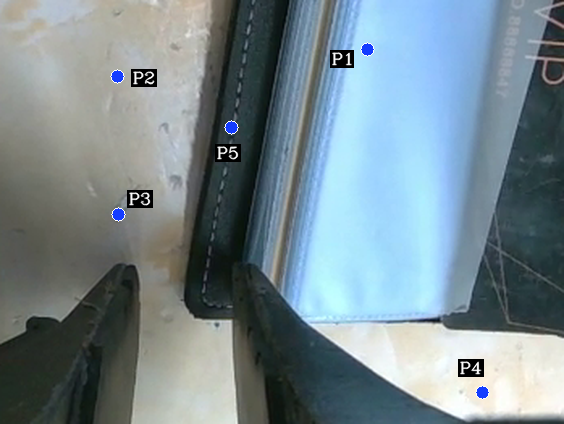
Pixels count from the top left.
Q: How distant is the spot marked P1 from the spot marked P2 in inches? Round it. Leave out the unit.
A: 2
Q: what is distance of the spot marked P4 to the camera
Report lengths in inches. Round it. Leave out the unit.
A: 8
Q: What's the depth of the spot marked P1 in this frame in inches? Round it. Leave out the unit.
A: 6
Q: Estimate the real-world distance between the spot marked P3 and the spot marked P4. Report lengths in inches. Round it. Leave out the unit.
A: 5
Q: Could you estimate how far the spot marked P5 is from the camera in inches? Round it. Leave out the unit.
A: 6
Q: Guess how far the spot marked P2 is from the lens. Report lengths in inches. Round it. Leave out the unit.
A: 5
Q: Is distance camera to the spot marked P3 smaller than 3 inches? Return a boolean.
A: false
